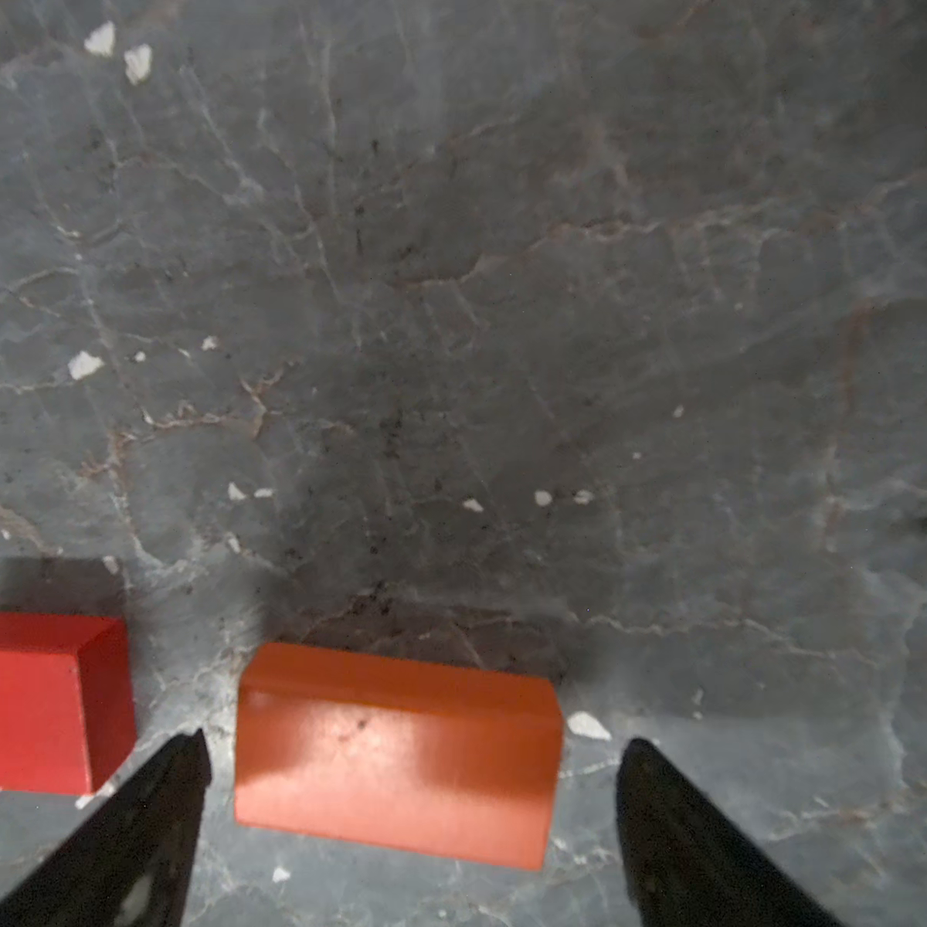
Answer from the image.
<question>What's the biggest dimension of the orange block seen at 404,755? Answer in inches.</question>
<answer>around 2 in</answer>
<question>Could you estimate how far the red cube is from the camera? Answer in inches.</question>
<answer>I'd estimate 4 in.</answer>
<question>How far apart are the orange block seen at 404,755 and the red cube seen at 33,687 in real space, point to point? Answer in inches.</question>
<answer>3 in</answer>
